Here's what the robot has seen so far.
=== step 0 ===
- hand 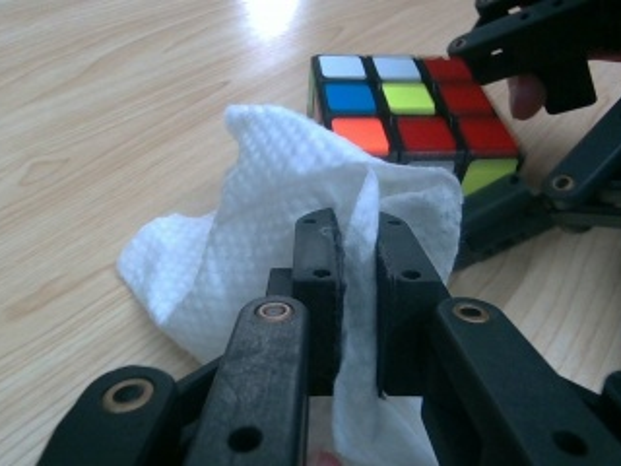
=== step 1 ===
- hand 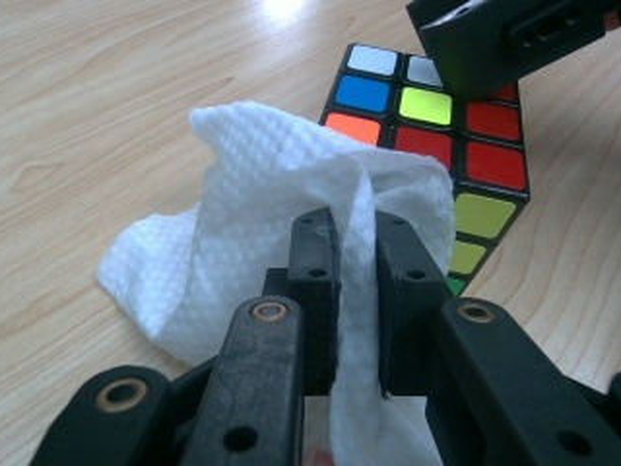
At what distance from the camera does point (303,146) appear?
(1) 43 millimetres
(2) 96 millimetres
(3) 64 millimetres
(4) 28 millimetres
(2)
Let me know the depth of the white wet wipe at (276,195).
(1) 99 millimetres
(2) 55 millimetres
(1)
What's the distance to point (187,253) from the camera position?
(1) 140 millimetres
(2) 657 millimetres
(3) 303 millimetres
(1)
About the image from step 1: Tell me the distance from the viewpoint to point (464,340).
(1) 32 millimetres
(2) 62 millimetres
(2)
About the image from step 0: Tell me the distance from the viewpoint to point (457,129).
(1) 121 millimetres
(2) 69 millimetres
(1)
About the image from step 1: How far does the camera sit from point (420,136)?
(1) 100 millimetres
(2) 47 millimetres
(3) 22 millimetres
(1)
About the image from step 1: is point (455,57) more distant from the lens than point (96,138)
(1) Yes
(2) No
(2)
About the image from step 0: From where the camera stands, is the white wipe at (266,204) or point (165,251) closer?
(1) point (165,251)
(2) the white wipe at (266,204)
(2)
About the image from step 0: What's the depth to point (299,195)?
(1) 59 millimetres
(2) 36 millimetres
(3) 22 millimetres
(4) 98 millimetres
(4)
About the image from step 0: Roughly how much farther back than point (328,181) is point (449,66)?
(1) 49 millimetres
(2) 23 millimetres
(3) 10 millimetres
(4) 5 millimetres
(1)
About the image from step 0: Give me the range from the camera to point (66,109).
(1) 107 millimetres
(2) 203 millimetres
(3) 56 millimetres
(2)
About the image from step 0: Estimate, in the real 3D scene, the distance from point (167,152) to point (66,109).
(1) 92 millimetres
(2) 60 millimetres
(2)
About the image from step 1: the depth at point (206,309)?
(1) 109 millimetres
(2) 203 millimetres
(1)
